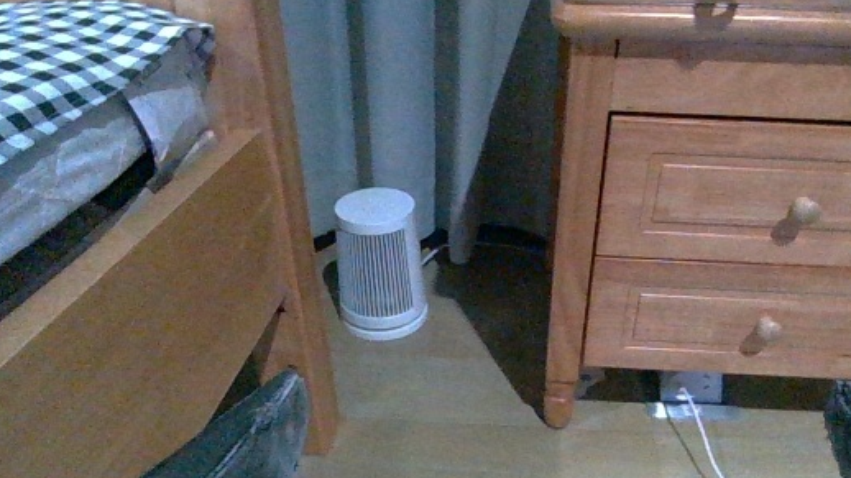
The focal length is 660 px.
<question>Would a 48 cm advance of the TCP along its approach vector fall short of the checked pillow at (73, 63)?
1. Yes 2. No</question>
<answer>2. No</answer>
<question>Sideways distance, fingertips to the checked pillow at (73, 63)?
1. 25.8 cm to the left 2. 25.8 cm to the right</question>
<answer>1. 25.8 cm to the left</answer>
